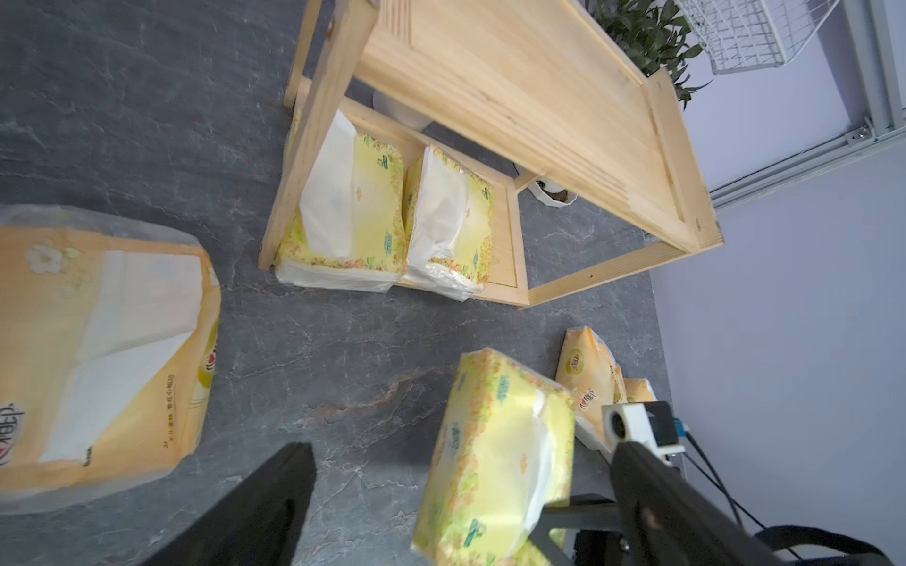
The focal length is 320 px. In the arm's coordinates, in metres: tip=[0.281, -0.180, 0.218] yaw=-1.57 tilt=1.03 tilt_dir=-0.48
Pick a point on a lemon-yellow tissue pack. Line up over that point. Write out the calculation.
Lemon-yellow tissue pack: pixel (501, 461)
Going straight down, the gripper lands at: (295, 435)
Error right in the picture ≈ 0.098 m
Error up in the picture ≈ -0.013 m
Picture right, in the arm's axes = (cos(yaw), sin(yaw)) = (cos(-1.57), sin(-1.57)) = (0.001, -1.000)
Picture up, in the arm's axes = (-sin(yaw), cos(yaw)) = (1.000, 0.001)
Move = error right × picture right + error up × picture up = 0.098 × (0.001, -1.000) + (-0.013) × (1.000, 0.001) = (-0.013, -0.098) m
New position = tip + move = (0.281, -0.180) + (-0.013, -0.098) = (0.268, -0.278) m
Distance to move = √((-0.013)² + (-0.098)²) = 0.099 m
Lined up to begin with (within 0.02 m)? 0.099 ≥ 0.02, so no
